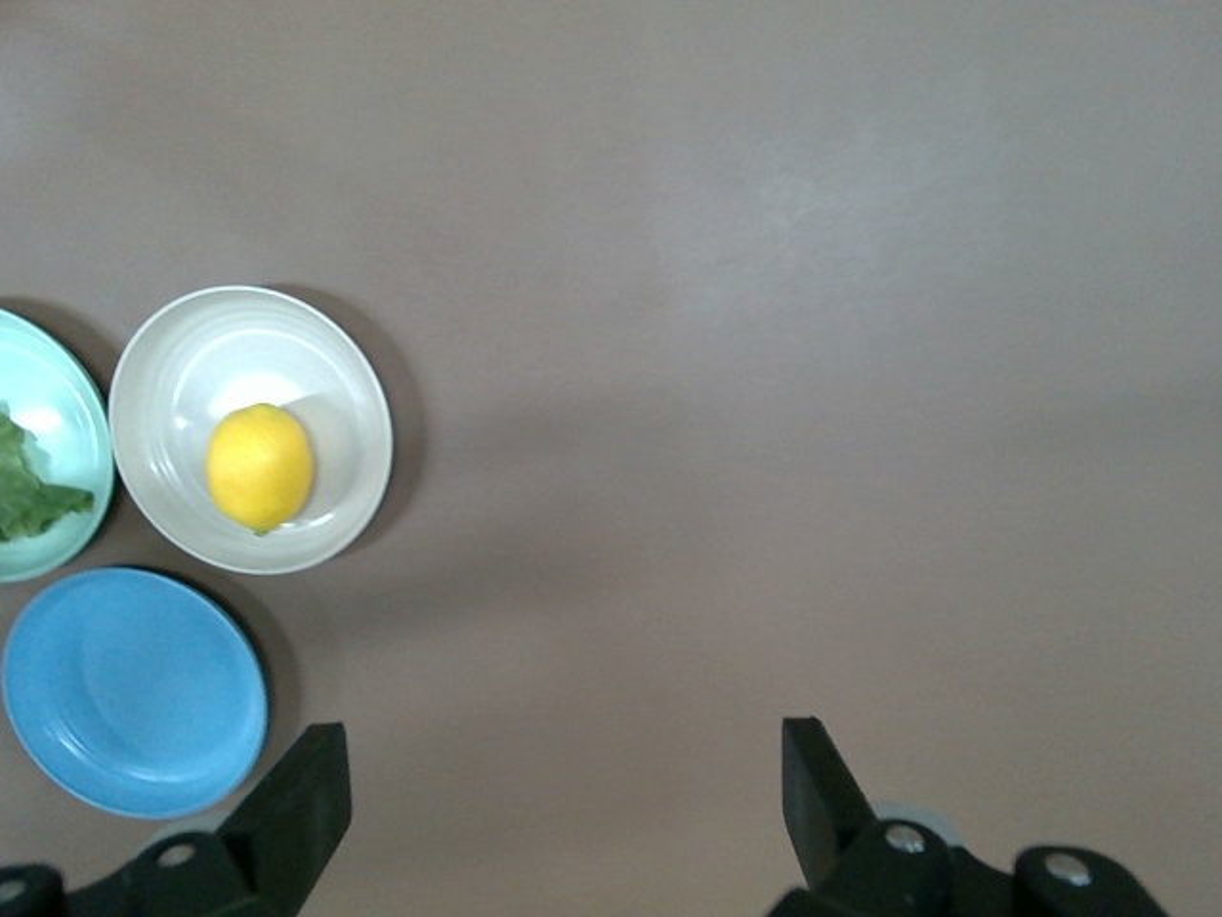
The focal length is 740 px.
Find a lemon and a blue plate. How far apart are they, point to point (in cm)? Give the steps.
Lemon: at (260, 459), depth: about 46.4 cm
Blue plate: at (134, 679), depth: about 54.5 cm
Gap in the image plane: about 21.2 cm
Depth gap = 54.5 - 46.4 = 8.1 cm
Total distance = sqrt(gap in the image plane^2 + depth gap^2) = sqrt(21.2^2 + 8.1^2) = 22.7 cm
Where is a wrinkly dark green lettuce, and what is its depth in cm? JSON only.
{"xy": [31, 505], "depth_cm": 53.1}
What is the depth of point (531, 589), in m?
0.53
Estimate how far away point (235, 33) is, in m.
0.48
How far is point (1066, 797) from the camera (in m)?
0.52
